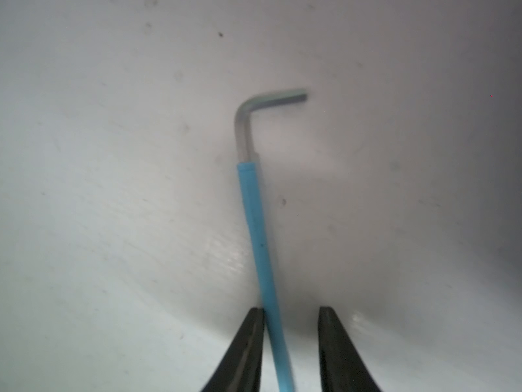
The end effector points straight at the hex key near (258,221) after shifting 0.012 metres to the left and 0.040 metres up.
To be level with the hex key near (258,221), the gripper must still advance 0.012 metres.
